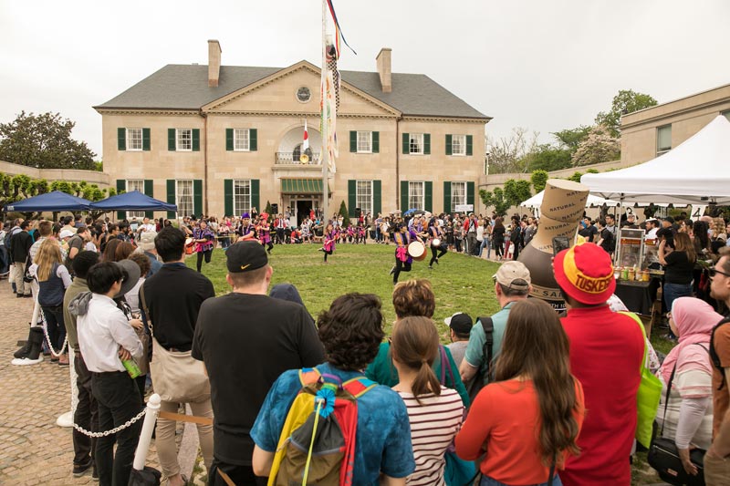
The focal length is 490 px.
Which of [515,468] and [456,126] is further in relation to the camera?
[456,126]

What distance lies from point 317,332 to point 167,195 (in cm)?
3343

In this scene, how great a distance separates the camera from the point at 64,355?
740cm

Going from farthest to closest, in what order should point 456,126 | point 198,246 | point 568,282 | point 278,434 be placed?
point 456,126 → point 198,246 → point 568,282 → point 278,434

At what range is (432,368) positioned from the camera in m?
2.70

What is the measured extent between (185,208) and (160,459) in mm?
32052

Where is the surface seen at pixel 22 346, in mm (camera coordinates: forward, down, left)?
(7629, 1631, 5374)

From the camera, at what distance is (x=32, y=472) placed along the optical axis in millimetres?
4191

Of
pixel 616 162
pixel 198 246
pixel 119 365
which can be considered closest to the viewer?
pixel 119 365

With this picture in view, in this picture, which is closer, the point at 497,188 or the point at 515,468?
the point at 515,468

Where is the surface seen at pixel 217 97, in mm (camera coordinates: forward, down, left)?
(34438, -10336, 10433)

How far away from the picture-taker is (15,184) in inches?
883

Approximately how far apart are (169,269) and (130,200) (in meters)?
13.9

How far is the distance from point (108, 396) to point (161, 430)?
476 mm

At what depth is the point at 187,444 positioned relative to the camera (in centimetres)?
464

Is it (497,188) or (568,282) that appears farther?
(497,188)

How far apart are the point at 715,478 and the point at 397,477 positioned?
192cm

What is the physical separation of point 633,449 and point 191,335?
3.05 meters

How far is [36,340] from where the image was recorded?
7.22m

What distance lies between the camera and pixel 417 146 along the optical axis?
3547 cm

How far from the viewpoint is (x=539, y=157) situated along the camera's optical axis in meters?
62.5

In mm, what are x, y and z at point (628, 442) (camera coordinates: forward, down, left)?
(2662, 1094, -1441)

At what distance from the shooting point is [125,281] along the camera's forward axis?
4.21 meters
